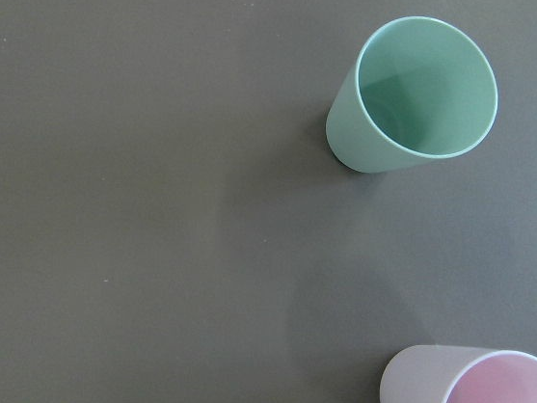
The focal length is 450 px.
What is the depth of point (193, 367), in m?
0.258
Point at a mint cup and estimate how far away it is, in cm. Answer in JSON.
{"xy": [416, 95], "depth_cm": 28.2}
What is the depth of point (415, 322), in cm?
28.5
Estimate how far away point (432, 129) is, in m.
0.274
